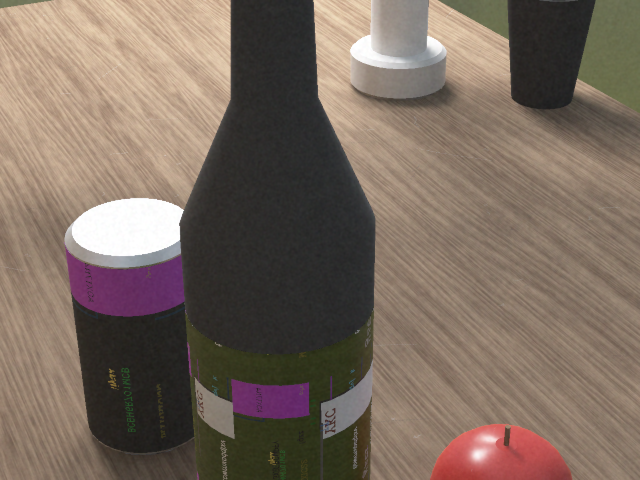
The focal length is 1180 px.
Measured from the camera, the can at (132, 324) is 57.4 cm away.
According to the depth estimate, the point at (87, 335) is 58.8 cm from the camera.
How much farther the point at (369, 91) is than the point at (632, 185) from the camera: 14.0 cm.
